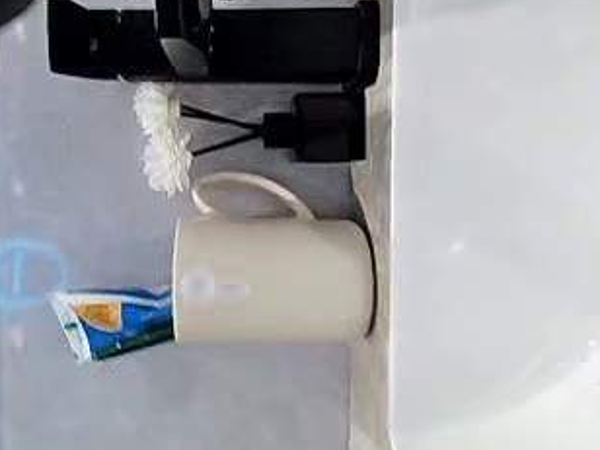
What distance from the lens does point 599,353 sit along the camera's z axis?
304mm

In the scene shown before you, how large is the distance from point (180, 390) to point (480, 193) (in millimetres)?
245

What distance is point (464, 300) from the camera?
31.7 centimetres

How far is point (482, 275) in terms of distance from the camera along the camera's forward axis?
315 millimetres

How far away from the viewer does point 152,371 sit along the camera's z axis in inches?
16.95

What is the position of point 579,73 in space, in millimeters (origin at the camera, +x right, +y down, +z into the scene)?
(122, -69, 302)

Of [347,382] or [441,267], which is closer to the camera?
[441,267]

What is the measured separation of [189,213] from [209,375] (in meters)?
0.11

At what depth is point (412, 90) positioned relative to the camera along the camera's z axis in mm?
314

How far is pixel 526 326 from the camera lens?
31.3 cm

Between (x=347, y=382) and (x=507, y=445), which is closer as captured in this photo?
(x=507, y=445)

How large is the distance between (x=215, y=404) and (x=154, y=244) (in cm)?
11.9

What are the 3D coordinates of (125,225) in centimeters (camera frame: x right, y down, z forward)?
(-12.3, 0.0, 42.1)

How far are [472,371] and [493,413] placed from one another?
0.066ft

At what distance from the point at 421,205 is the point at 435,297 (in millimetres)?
45

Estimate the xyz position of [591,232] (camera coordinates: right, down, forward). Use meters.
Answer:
(0.126, 0.002, 0.306)

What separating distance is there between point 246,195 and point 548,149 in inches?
7.58

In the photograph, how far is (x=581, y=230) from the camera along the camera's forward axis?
307 millimetres

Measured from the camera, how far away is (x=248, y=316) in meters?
0.36

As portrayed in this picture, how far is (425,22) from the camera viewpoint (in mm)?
310

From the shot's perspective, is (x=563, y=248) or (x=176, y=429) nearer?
(x=563, y=248)
